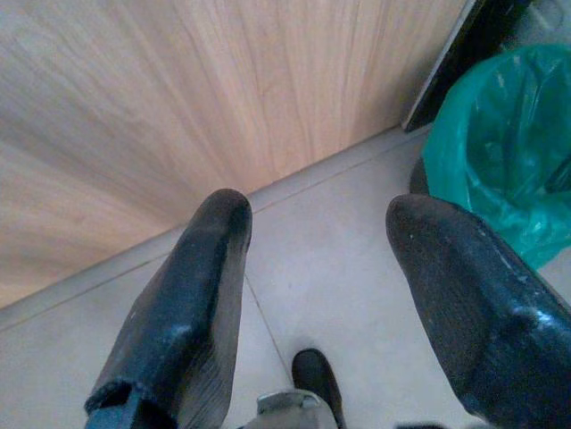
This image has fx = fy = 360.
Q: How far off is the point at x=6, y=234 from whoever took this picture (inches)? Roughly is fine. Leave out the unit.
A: 18
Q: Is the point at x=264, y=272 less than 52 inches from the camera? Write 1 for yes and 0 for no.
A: 1
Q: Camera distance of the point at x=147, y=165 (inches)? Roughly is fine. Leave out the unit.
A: 17
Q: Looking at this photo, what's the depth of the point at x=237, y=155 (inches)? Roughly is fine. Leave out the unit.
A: 20
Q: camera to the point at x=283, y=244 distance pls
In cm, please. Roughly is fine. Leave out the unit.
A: 69
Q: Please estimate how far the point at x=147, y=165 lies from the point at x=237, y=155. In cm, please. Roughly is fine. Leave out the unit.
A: 13
